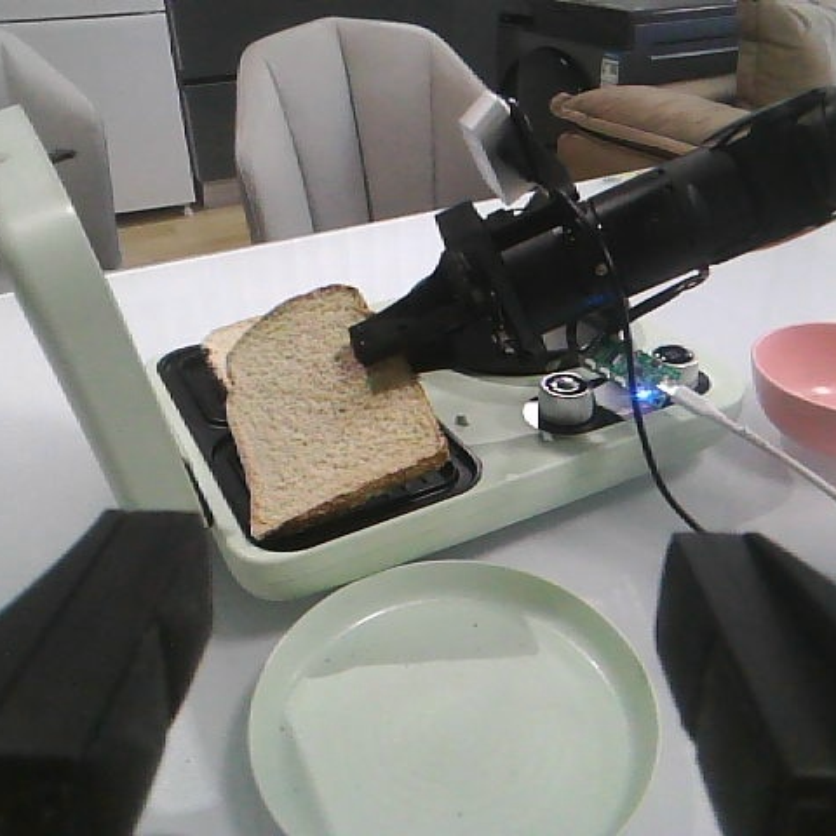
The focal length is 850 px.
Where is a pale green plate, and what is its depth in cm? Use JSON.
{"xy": [448, 697], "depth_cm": 40.8}
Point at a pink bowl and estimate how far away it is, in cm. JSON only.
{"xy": [828, 378], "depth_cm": 62.8}
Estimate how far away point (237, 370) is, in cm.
48.4
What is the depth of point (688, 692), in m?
0.097
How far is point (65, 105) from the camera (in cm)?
155.2
